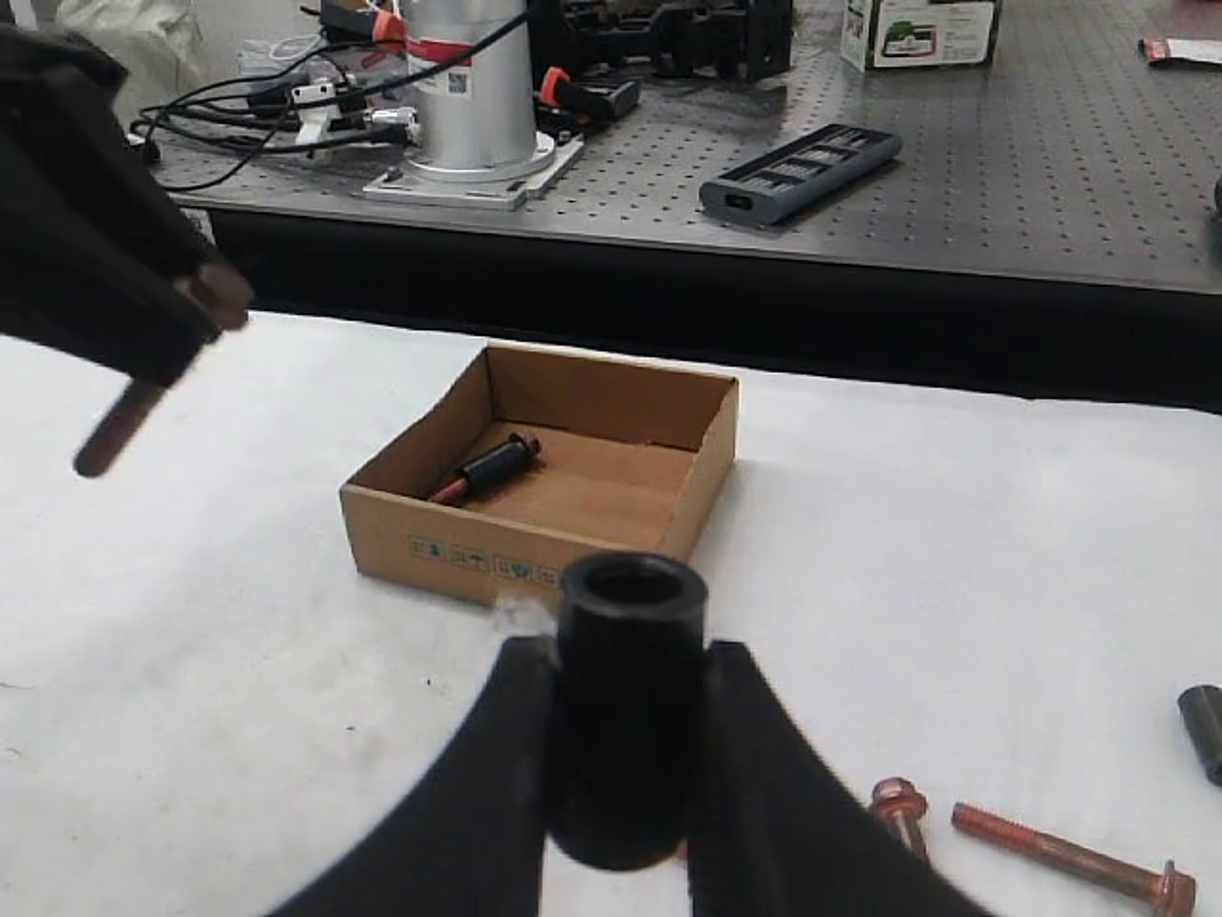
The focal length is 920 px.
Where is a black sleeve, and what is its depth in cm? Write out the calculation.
Position in the image: (629, 631)
Endpoints: (616, 871), (639, 552)
Apparent size = sqrt((639 - 616)**2 + (871 - 552)**2) = 320 px
Actual size ~ 3.6 cm
Depth = focal length * actual size / apparent size = 920 * 3.6 / 320 = 10.3 cm
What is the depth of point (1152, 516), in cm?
46.6
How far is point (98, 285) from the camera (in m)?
0.212
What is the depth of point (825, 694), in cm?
37.8
